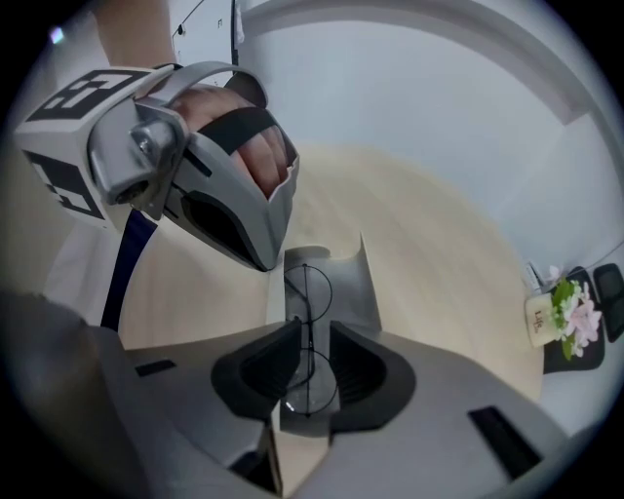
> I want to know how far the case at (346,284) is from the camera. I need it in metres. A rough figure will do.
0.15 m.
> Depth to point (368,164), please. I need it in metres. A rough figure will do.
0.33 m.
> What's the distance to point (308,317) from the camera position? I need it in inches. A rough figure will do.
5 in.
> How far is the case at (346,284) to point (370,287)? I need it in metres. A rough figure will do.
0.03 m.
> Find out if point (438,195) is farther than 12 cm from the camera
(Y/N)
Y.
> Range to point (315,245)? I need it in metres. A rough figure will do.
0.18 m.
